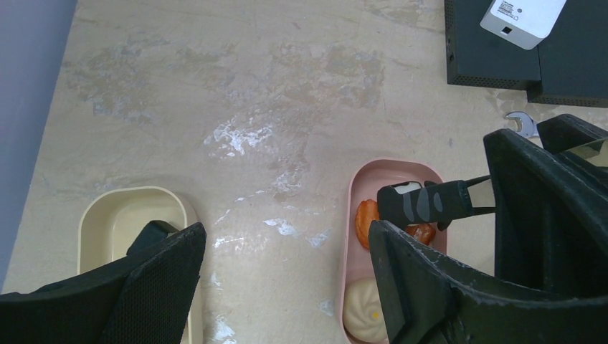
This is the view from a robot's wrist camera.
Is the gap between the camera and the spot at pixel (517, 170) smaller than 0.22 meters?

yep

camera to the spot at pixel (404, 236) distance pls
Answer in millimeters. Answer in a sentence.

The estimated depth of the spot at pixel (404, 236) from the camera is 121 millimeters.

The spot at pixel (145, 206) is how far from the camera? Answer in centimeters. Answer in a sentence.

Seen from the camera, the spot at pixel (145, 206) lies at a depth of 33.6 centimeters.

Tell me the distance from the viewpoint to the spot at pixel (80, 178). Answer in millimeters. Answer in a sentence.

The depth of the spot at pixel (80, 178) is 341 millimeters.

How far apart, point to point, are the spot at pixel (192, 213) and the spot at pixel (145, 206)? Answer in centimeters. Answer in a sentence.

The vector from the spot at pixel (192, 213) to the spot at pixel (145, 206) has a length of 6.3 centimeters.

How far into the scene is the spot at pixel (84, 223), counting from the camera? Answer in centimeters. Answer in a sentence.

The spot at pixel (84, 223) sits 28.9 centimeters from the camera.

